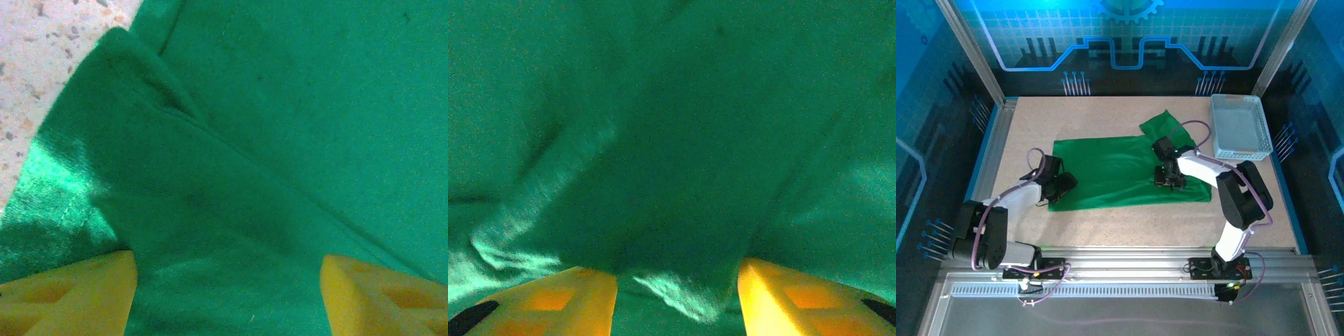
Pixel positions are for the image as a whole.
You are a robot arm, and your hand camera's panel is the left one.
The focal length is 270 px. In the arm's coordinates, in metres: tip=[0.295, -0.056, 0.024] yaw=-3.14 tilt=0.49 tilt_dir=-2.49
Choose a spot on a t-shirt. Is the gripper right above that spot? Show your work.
T-shirt: pixel (293, 126)
Going straight down, the gripper lands at: (216, 253)
Error right in the picture ≈ 0.033 m
Error up in the picture ≈ 0.047 m
Picture right, in the arm's axes = (cos(yaw), sin(yaw)) = (cos(-3.14), sin(-3.14)) = (-1.000, -0.002)
Picture up, in the arm's axes = (-sin(yaw), cos(yaw)) = (0.002, -1.000)
Move = error right × picture right + error up × picture up = 0.033 × (-1.000, -0.002) + 0.047 × (0.002, -1.000) = (-0.033, -0.047) m
New position = tip + move = (0.295, -0.056) + (-0.033, -0.047) = (0.262, -0.103) m
Distance to move = √((-0.033)² + (-0.047)²) = 0.057 m
Lined up (within 0.02 m)? 0.057 ≥ 0.02, so no
